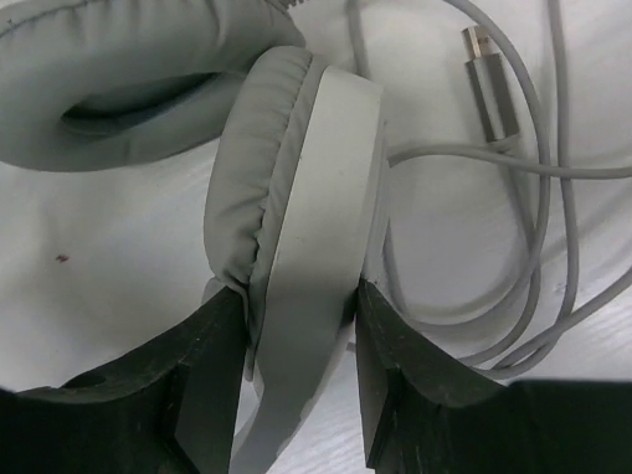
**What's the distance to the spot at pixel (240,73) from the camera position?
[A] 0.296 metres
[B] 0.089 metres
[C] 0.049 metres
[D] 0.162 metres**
[D] 0.162 metres

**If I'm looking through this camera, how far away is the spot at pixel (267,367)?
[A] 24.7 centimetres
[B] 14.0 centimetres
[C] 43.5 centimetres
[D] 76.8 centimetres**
[B] 14.0 centimetres

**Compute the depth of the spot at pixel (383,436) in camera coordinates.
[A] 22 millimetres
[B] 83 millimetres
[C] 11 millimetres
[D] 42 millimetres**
[B] 83 millimetres

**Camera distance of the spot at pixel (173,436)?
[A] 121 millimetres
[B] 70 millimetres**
[B] 70 millimetres

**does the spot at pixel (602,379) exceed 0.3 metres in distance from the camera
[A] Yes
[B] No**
[B] No

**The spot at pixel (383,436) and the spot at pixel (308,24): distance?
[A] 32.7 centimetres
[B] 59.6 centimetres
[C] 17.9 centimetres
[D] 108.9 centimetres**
[C] 17.9 centimetres

